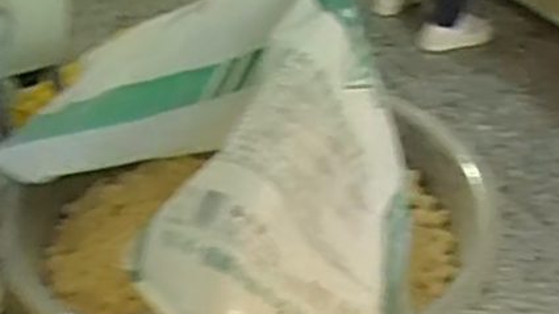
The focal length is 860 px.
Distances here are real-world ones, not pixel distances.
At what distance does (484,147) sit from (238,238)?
5.326 feet

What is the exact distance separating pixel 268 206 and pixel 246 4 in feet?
0.76

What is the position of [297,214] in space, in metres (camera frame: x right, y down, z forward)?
(0.015, 0.050, 0.755)

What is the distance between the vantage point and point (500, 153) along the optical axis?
2206 mm

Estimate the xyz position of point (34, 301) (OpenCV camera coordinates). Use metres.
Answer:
(-0.235, 0.139, 0.809)

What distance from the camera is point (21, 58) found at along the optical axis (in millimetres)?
1014

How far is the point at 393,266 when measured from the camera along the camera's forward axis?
89.8cm

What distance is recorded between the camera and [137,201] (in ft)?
3.34

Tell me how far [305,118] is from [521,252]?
4.328ft

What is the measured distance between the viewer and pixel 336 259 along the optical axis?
79.7 centimetres

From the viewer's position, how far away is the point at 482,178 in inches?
83.16

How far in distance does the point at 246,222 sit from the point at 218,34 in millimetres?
256

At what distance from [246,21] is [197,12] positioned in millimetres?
51

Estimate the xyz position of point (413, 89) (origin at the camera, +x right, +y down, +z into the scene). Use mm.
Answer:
(360, -182, 2381)

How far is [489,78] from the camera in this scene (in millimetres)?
2559

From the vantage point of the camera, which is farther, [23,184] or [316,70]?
[23,184]

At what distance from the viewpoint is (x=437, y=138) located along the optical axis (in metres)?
2.19

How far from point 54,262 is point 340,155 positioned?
1.233 feet

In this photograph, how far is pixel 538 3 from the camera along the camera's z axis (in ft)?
9.17
